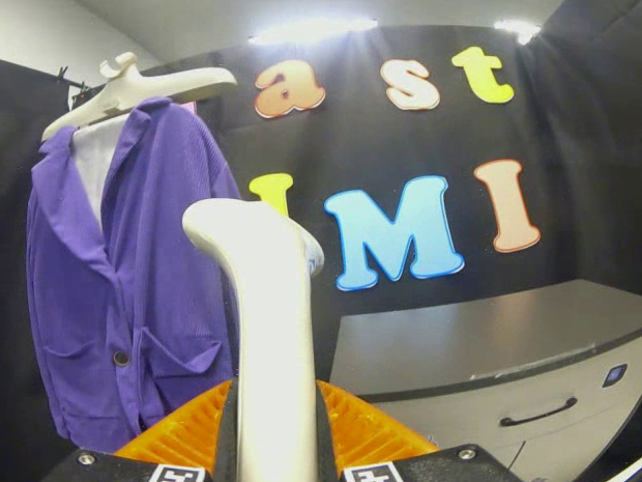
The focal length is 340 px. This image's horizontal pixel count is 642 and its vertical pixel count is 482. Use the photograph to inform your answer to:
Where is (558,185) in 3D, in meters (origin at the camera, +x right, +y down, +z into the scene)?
(0.706, -0.179, 0.804)

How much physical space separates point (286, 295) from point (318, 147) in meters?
0.887

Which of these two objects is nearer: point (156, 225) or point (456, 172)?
point (156, 225)

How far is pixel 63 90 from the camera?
3.186 feet

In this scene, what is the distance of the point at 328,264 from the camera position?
922mm

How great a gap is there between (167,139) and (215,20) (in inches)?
103.78

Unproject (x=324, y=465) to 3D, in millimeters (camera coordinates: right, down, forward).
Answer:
(4, 73, 76)

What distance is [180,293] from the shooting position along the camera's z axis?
361 millimetres

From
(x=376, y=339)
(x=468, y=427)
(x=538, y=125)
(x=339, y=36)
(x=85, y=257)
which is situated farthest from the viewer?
(x=339, y=36)

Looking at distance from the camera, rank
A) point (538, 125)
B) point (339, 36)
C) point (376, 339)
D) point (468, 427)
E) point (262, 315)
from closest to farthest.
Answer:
point (262, 315) → point (468, 427) → point (376, 339) → point (538, 125) → point (339, 36)

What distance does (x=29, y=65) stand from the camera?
1061 millimetres

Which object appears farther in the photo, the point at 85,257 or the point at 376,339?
the point at 376,339

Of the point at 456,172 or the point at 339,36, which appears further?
the point at 339,36

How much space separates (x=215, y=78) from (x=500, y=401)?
59.2 centimetres

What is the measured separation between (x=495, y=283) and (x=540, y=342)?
1.672 feet

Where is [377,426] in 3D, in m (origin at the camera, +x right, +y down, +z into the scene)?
(0.021, 0.071, 0.098)

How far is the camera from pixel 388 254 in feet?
2.938

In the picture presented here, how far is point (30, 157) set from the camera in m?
0.808

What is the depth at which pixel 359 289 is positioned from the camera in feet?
2.948

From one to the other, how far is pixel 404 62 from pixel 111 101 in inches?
36.04

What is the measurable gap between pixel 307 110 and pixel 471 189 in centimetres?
55.4

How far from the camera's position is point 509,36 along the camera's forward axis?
0.865 m

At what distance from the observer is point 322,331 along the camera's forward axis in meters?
0.903
